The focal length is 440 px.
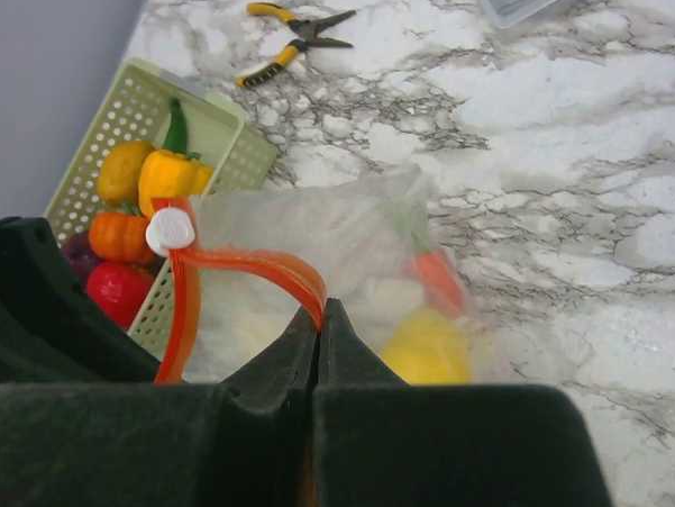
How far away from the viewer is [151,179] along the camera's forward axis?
1.593ft

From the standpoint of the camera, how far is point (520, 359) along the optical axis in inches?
14.73

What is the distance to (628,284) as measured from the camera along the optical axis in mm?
352

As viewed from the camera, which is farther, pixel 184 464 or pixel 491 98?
pixel 491 98

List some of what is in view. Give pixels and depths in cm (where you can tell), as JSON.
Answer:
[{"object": "white slider", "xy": [171, 231]}, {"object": "pliers", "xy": [306, 33], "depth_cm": 51.3}, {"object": "zipper", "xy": [249, 260]}, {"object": "green basket", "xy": [92, 147], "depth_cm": 53.2}]

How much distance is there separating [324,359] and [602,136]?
1.278 feet

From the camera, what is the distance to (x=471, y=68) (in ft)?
1.428

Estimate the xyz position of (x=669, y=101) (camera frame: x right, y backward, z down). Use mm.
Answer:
(279, -362, -127)

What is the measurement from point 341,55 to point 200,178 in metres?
0.212

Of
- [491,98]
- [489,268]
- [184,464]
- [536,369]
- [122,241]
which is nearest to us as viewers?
[184,464]

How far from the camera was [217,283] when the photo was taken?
0.510m

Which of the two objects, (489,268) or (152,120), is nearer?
(489,268)

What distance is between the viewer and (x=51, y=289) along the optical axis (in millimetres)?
209

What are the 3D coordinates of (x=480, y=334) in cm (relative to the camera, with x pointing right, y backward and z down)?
(12.7, -38.9, 7.2)

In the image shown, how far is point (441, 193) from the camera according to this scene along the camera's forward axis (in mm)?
425

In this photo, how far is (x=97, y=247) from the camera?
0.486 m

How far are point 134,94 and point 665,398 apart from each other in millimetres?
622

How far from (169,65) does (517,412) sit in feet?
2.238
